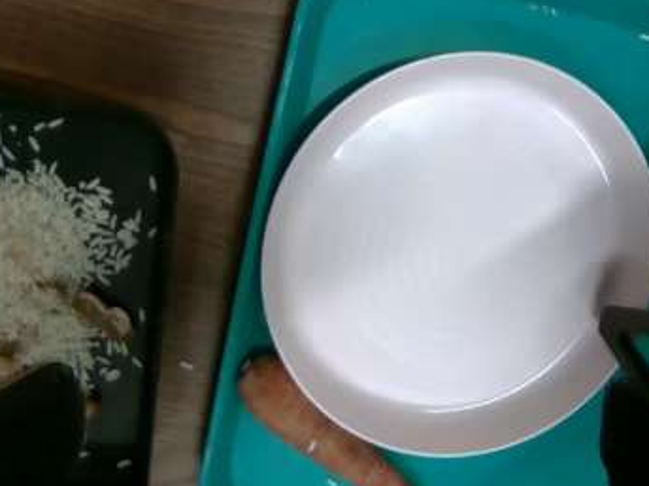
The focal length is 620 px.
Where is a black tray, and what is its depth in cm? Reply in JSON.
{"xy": [106, 144], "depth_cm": 25.7}
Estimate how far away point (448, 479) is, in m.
0.311
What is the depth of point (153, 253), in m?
0.268
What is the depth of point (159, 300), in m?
0.272
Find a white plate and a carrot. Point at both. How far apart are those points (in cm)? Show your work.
White plate: pixel (459, 236), depth ≈ 28.9 cm
Carrot: pixel (278, 404), depth ≈ 26.6 cm
Difference in the image plane ≈ 10.9 cm
Depth difference = 28.9 − 26.6 = 2.3 cm
Total distance = √(difference in the image plane² + depth difference²) = √(10.9² + 2.3²) = 11.1 cm
